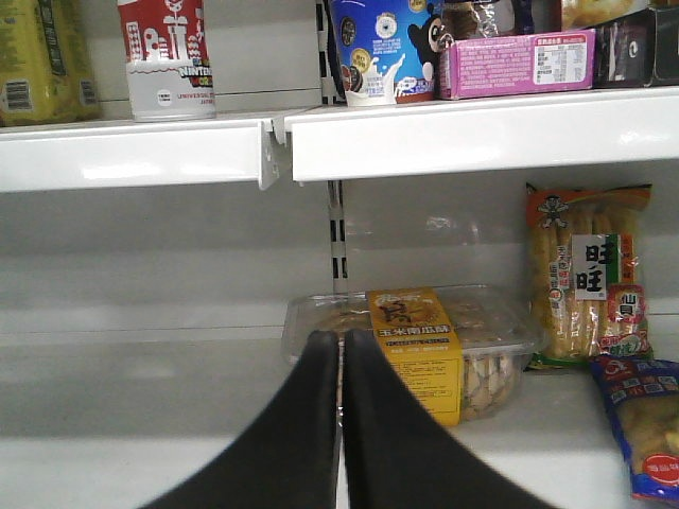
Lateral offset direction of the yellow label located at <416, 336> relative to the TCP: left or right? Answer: right
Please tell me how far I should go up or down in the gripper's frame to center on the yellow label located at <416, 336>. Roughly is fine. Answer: 18 cm down
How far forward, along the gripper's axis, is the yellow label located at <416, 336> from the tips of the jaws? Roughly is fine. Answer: 30 cm
